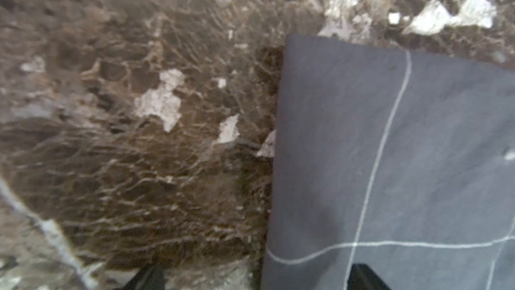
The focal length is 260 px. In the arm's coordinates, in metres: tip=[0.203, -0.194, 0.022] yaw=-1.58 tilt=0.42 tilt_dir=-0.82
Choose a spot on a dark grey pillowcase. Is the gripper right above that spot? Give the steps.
Dark grey pillowcase: at (474, 160)
Where the gripper would land: (248, 258)
Gap right in the picture ≈ 0.107 m
Gap up in the picture ≈ 0.031 m
Picture right, in the arm's axes = (cos(yaw), sin(yaw)) = (cos(-1.58), sin(-1.58)) = (-0.009, -1.000)
Picture up, in the arm's axes = (-sin(yaw), cos(yaw)) = (1.000, -0.009)
Move = gap right · picture right + gap up · picture up = 0.107 · (-0.009, -1.000) + 0.031 · (1.000, -0.009) = (0.030, -0.107) m
Target = tip + move = (0.203, -0.194) + (0.030, -0.107) = (0.233, -0.301) m
Distance to move = √(0.030² + (-0.107)²) = 0.111 m
Lined up (within 0.02 m)? 0.111 ≥ 0.02, so no
